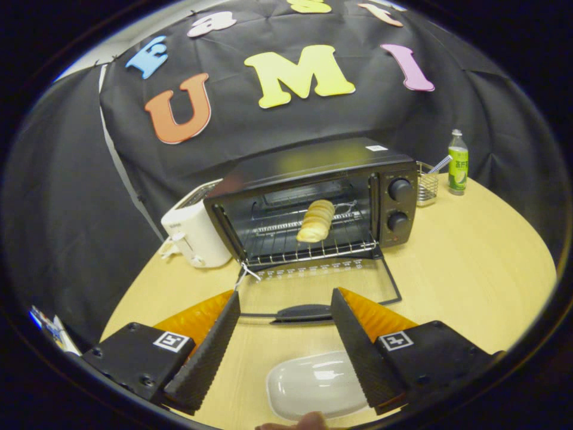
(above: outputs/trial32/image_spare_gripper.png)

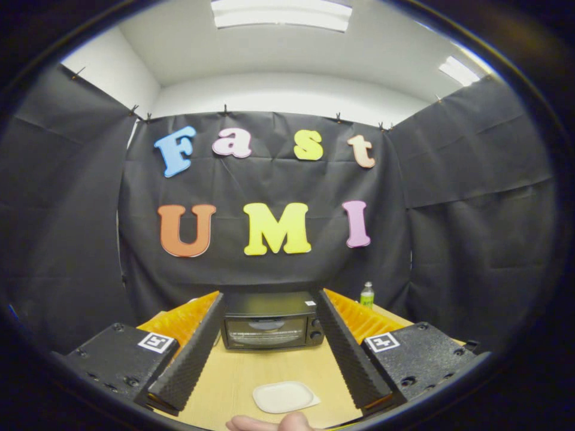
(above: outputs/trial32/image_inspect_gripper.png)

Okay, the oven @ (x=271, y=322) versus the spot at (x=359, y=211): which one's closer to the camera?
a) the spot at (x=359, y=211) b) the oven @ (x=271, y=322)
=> b
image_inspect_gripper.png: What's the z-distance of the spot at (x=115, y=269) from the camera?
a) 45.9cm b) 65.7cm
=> b
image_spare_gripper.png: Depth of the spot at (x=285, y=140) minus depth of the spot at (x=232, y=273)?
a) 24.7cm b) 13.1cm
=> a
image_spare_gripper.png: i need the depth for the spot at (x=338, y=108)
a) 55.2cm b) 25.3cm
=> a
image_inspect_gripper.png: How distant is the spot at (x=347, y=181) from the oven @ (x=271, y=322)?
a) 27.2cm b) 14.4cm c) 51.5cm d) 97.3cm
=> d
